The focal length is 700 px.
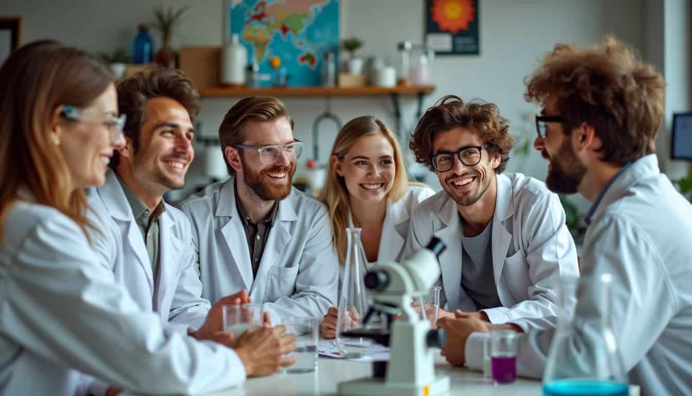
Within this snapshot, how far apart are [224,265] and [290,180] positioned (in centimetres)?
40

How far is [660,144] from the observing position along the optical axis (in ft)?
14.9

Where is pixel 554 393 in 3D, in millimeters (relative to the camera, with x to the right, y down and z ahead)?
(353, 331, 1183)

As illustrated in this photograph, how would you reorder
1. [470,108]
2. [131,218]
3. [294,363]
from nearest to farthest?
[294,363] → [131,218] → [470,108]

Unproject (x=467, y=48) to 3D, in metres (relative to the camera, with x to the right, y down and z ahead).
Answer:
(0.89, -1.09, 5.08)

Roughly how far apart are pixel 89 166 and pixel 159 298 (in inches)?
27.8

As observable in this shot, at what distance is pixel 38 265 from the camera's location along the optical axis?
4.18ft

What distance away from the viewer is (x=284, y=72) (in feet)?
17.2

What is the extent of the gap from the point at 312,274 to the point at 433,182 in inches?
107

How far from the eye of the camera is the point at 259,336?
1.55 metres

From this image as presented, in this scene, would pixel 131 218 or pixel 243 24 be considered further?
pixel 243 24

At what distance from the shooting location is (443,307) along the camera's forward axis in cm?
244

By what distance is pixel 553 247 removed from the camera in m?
2.33

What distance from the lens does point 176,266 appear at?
2.20m

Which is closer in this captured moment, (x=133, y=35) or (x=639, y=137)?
(x=639, y=137)

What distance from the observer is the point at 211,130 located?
5328 millimetres

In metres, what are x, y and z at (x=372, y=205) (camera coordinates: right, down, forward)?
(0.11, 0.03, 2.84)

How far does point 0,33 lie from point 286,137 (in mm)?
3931

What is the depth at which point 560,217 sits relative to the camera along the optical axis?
2430mm

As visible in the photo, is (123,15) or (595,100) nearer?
(595,100)

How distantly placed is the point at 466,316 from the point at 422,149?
916 millimetres

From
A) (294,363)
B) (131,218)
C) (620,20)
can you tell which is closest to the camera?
(294,363)

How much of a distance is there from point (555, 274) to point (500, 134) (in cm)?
53
